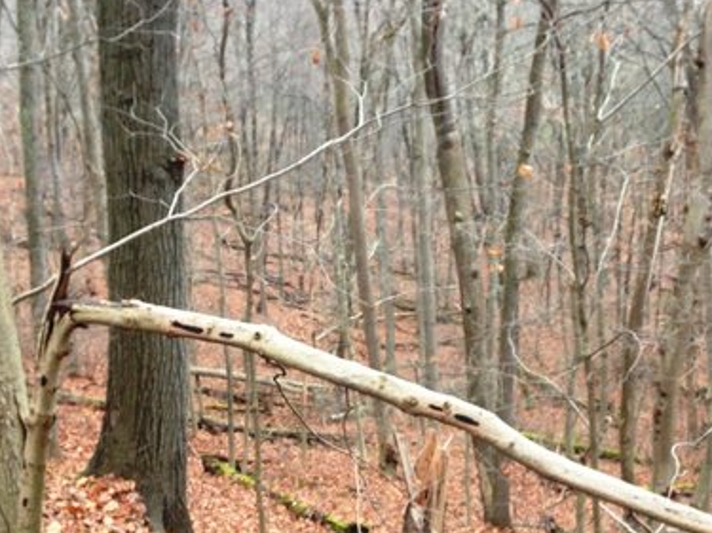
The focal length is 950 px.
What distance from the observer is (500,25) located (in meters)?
17.2

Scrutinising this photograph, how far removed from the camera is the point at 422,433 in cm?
1597

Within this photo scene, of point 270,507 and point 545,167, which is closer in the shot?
point 270,507

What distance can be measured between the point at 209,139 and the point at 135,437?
9.95 m

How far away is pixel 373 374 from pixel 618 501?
864 mm

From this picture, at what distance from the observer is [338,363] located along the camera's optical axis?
3116 mm

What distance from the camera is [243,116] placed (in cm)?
2406

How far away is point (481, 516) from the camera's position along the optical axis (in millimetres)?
15996

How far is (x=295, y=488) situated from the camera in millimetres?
14716

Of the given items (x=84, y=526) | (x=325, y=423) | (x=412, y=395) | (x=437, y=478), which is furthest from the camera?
(x=325, y=423)

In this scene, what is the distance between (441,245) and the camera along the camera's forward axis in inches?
1312

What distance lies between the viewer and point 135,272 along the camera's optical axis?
8.16m

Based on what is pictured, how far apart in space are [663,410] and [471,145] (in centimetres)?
2073

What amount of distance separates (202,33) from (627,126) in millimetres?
9787

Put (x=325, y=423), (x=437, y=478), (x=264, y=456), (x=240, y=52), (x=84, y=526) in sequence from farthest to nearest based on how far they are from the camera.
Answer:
1. (x=240, y=52)
2. (x=325, y=423)
3. (x=264, y=456)
4. (x=437, y=478)
5. (x=84, y=526)

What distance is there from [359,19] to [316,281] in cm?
1051

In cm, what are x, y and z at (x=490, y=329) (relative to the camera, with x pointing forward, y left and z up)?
(1661, -235, -111)

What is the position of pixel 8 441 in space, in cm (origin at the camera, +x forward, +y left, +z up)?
(428, 159, -80)

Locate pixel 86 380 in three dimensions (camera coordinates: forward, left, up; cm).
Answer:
(2217, 632, -269)

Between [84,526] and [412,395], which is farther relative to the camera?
[84,526]

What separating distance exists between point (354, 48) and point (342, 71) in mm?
8507

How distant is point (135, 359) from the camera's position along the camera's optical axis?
838cm

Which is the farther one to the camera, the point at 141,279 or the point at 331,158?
the point at 331,158
